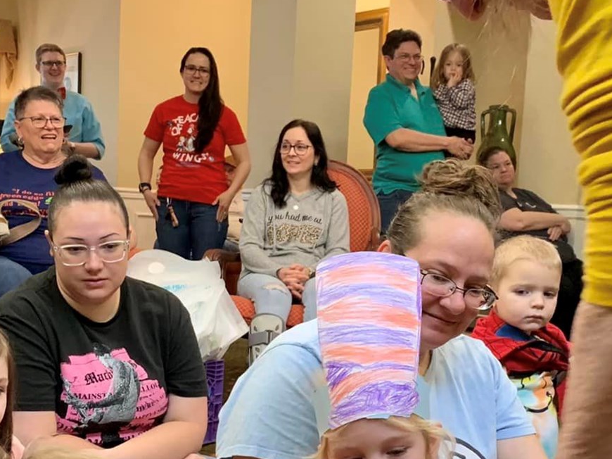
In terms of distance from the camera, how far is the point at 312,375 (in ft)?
5.26

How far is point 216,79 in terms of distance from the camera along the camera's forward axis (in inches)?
243

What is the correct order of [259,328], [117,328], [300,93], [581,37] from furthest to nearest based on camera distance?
[300,93], [259,328], [117,328], [581,37]

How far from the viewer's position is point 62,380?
2471mm

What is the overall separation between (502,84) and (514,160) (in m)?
0.46

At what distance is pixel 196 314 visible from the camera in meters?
3.65

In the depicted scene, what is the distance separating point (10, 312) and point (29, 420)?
0.29 metres

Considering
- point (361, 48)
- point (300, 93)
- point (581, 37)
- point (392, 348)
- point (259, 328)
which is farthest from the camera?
point (361, 48)

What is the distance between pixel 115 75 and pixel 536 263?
7351 millimetres

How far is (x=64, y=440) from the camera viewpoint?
222 centimetres

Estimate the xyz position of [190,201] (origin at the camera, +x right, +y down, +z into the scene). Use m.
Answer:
(-0.66, -0.15, 6.11)

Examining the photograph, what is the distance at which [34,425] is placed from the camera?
2323mm

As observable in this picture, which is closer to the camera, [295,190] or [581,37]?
[581,37]

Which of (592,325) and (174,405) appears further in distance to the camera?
(174,405)

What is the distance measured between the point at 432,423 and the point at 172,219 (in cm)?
465

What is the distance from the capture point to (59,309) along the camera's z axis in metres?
2.54

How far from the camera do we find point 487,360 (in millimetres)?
1888

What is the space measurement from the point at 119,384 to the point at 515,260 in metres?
1.12

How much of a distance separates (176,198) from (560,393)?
3.57 metres

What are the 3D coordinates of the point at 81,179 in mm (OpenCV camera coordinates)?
(-766, -167, 3683)

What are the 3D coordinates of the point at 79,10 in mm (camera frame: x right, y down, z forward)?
(-2146, -2064, 10376)

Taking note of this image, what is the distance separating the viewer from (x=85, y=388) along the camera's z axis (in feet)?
8.15

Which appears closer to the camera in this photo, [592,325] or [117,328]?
[592,325]
